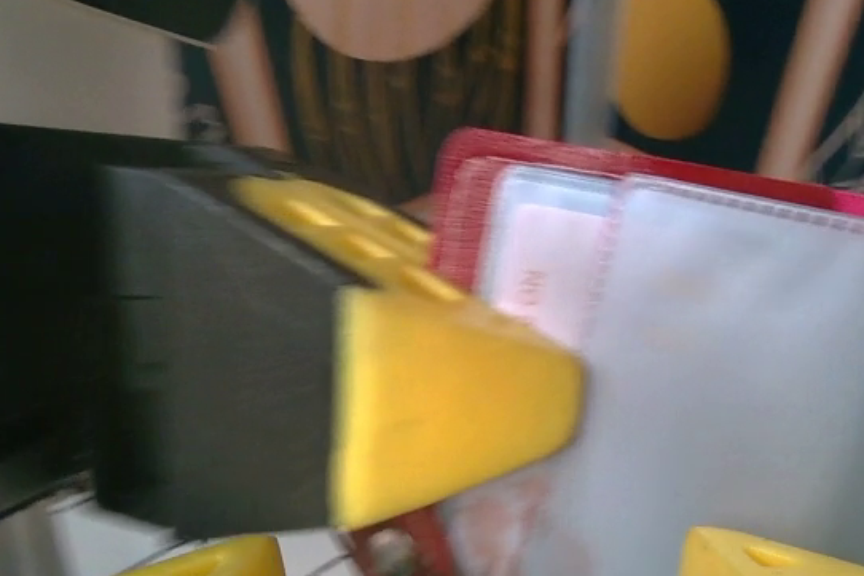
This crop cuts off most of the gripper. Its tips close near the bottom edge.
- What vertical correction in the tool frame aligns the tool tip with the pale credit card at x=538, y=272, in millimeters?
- up 38 millimetres
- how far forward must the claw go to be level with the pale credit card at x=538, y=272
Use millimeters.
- 22 millimetres
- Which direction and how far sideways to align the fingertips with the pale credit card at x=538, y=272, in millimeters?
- right 9 millimetres
